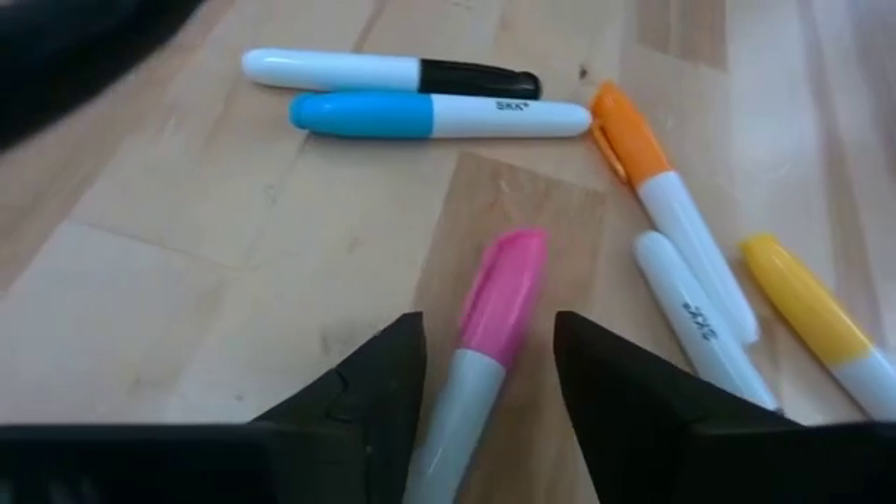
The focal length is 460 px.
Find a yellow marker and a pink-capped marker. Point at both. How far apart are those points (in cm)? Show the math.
Yellow marker: at (804, 301), depth ≈ 11.5 cm
Pink-capped marker: at (499, 303), depth ≈ 10.4 cm
Offset in the image plane ≈ 8.0 cm
Depth offset = 11.5 - 10.4 = 1.1 cm
Straight-line distance = √(offset in the image plane² + depth offset²) = √(8.0² + 1.1²) = 8.1 cm
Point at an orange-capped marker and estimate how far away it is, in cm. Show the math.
Location: (620, 128)
Edge pixels: (597, 93), (751, 342)
Apparent span = √((751 - 597)² + (342 - 93)²) = 293 px
Actual span ≈ 8.2 cm
Depth = focal length × actual span / apparent span = 460 × 8.2 / 293 = 12.9 cm
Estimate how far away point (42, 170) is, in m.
0.110
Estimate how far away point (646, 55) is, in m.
0.158
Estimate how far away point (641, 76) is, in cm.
15.3
